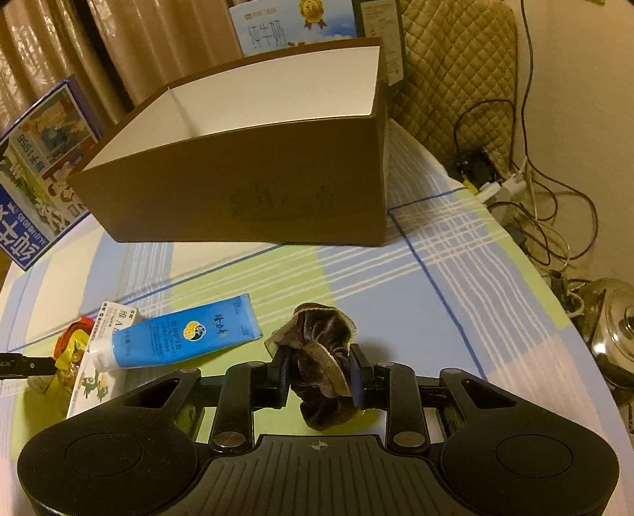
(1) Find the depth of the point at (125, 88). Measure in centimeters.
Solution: 112.4 centimeters
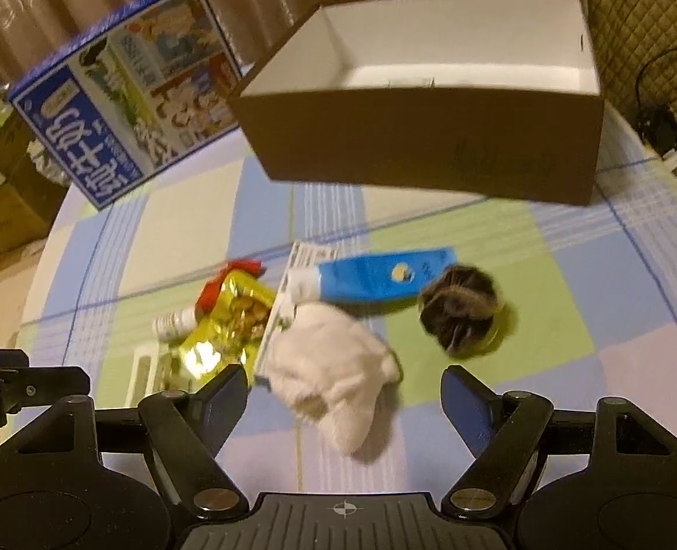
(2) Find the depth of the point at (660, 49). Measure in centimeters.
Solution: 59.3 centimeters
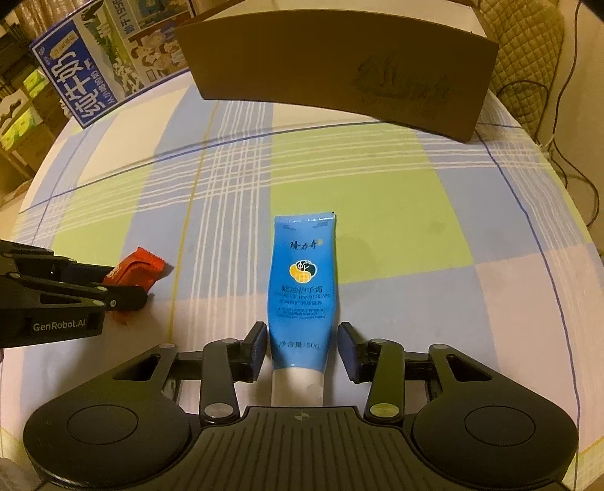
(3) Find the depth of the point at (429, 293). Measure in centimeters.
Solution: 17.6 centimeters
